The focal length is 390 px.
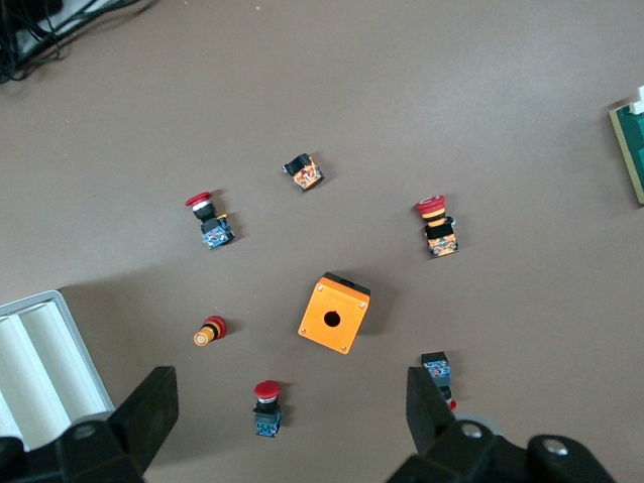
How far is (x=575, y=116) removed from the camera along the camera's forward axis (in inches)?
18.61

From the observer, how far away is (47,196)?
636 mm

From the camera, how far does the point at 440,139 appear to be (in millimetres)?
507

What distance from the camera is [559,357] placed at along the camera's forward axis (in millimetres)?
521

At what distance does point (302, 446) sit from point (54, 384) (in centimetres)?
40.2

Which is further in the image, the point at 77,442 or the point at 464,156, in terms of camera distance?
the point at 464,156

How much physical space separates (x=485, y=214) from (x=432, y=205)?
78 millimetres

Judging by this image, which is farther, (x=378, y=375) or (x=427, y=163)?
(x=378, y=375)

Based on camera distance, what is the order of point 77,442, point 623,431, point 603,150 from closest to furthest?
point 77,442 < point 603,150 < point 623,431

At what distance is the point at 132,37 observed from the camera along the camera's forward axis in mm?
565

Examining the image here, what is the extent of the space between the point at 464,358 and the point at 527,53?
0.403 metres

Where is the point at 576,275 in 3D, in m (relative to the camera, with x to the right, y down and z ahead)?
(0.331, 0.045, 0.501)

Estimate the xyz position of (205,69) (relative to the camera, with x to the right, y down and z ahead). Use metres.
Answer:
(-0.164, -0.243, 0.552)

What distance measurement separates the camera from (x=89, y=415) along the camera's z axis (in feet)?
2.101

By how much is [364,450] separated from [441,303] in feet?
0.870

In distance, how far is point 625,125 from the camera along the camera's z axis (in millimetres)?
447

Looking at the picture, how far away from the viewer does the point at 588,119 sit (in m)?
0.470

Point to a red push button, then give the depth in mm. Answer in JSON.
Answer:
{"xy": [266, 407], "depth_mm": 596}
